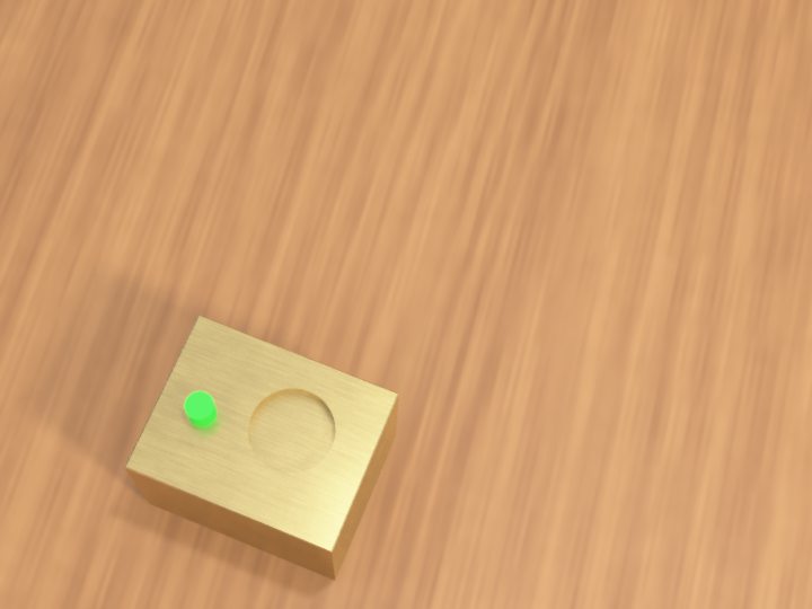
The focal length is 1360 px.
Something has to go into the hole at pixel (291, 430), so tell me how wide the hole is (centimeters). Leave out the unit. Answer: 3
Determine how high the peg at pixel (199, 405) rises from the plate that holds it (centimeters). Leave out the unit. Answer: 1
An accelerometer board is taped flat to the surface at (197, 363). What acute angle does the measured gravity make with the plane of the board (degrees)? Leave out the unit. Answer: 90
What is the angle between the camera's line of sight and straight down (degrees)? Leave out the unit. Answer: 20
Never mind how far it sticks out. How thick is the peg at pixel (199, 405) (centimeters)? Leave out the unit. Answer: 1
